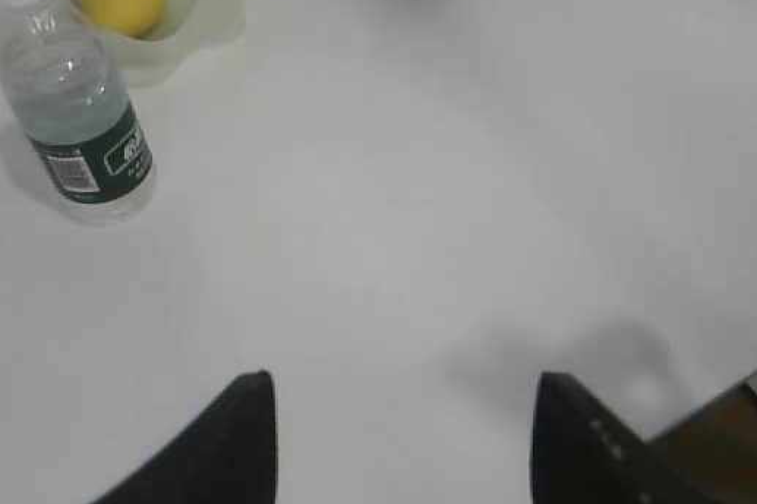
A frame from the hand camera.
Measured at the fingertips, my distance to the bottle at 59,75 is 0.323 m.
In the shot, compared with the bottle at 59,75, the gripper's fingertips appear lower.
